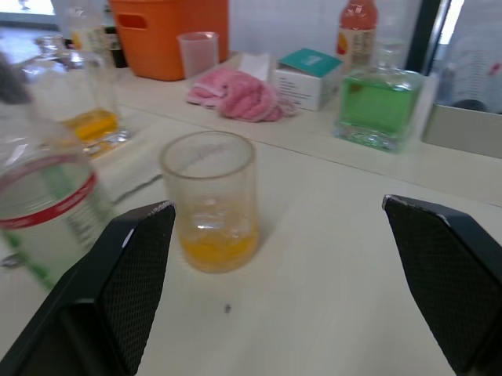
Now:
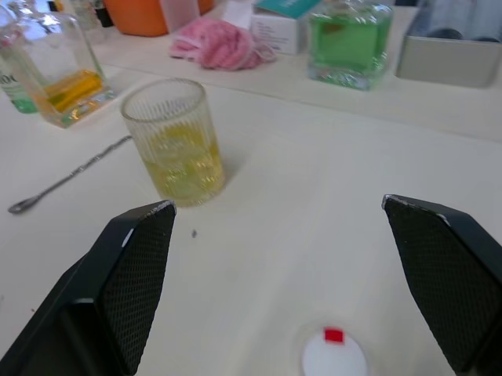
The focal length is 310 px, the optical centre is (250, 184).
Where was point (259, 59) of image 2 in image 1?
[281, 112]
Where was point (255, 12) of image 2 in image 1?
[278, 68]
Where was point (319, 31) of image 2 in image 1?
[347, 92]
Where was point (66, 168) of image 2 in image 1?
hidden
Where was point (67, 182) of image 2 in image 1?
hidden
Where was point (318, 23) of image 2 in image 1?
[347, 84]
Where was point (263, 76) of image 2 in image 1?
[286, 130]
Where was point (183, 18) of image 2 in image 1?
[202, 66]
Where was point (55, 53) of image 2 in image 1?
[74, 90]
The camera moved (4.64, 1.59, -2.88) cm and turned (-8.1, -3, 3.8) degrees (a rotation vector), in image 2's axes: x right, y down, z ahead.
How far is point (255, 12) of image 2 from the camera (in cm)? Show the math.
Same point in image 1: (278, 68)
Lens distortion: small
Without the rotation = (278, 68) rotated by (8.1, 3, -3.8) degrees = (287, 12)
Shift in x = 287 - 255 = 32 px
Pixels from centre = 287 - 250 = 37 px
Depth = (focal length · move right - pixels from centre · move ahead) / shift = (310 · 4.64 - 37 · (-2.88)) / 32 = (1438.4 - (-106.56)) / 32 = 1544.96 / 32 = 48.3 cm
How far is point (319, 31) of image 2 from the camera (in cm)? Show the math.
Same point in image 1: (347, 92)
Lens distortion: small
Without the rotation = (347, 92) rotated by (8.1, 3, -3.8) degrees = (363, 32)
Shift in x = 363 - 319 = 44 px
Pixels from centre = 363 - 250 = 113 px
Depth = (focal length · move right - pixels from centre · move ahead) / shift = (310 · 4.64 - 113 · (-2.88)) / 44 = (1438.4 - (-325.44)) / 44 = 1763.84 / 44 = 40.1 cm
